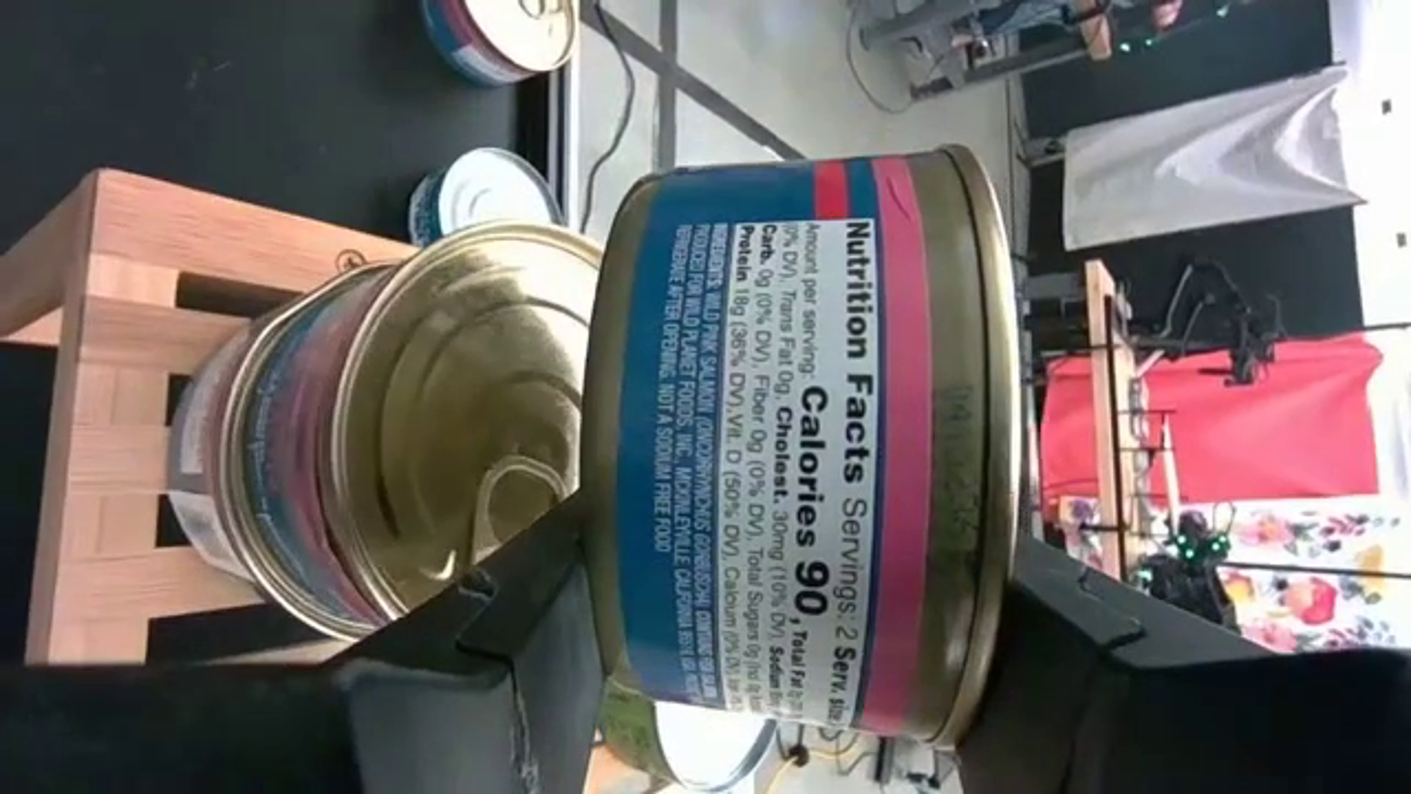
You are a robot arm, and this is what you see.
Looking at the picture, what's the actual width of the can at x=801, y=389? 4.5 cm.
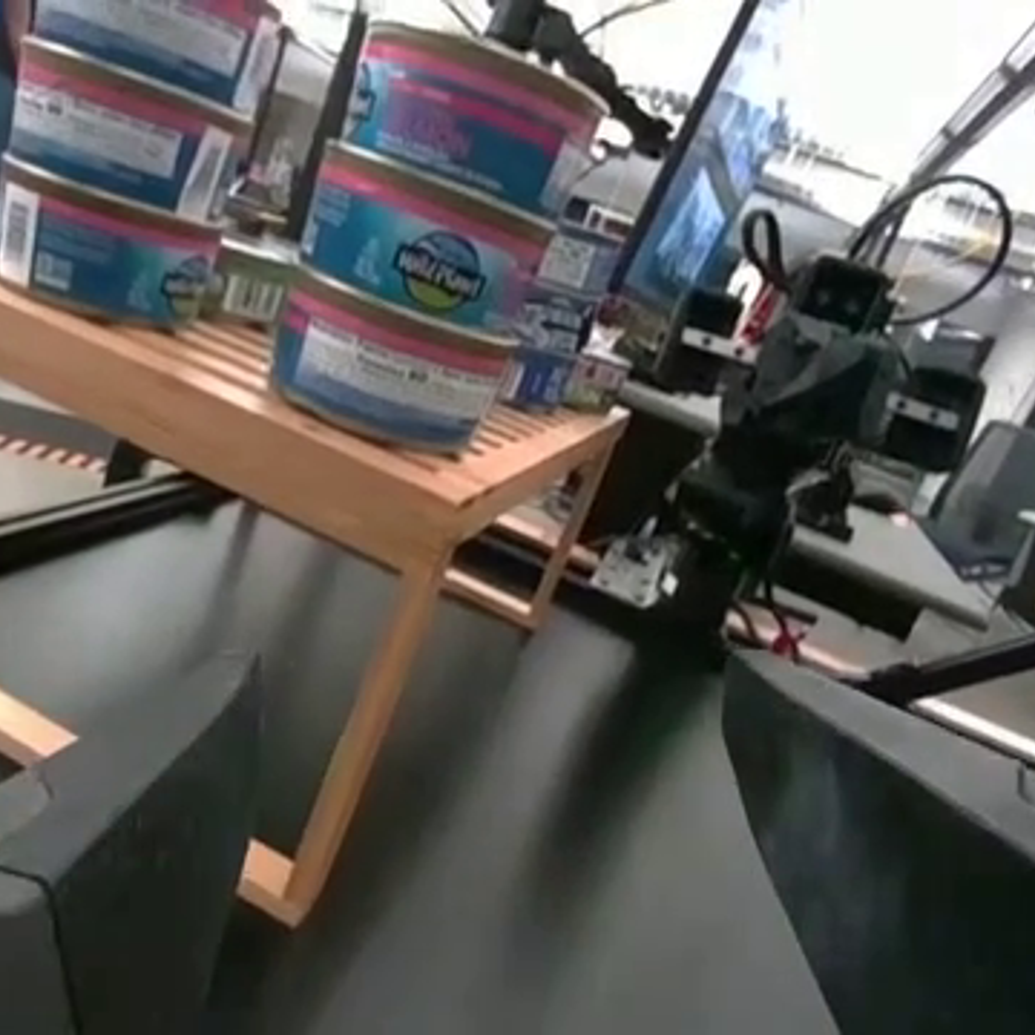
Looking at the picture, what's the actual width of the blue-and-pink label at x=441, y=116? 3.1 cm.
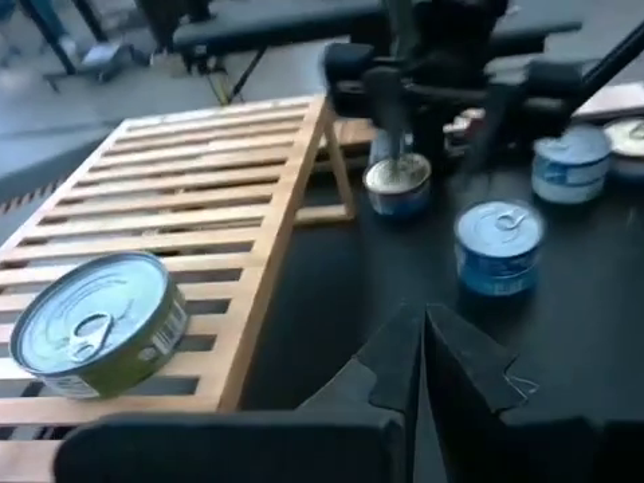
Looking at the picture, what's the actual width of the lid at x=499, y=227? 8.5 cm.
